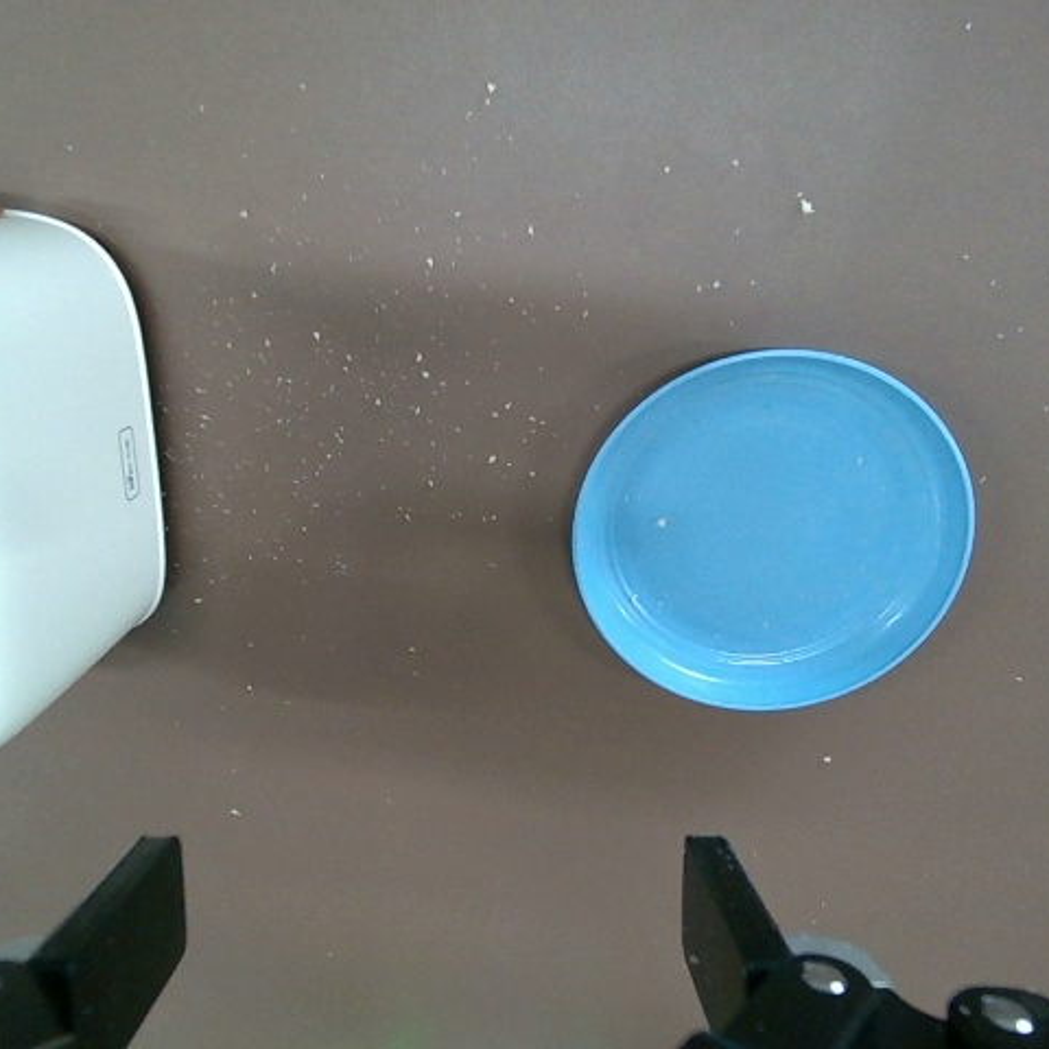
Would the blue plate near [776, 508] appear on the left or right if this photo were shown unmirrored?

Right

Is a rightward sweep from the image centre the one that risks meeting the blue plate near [776, 508]?

Yes

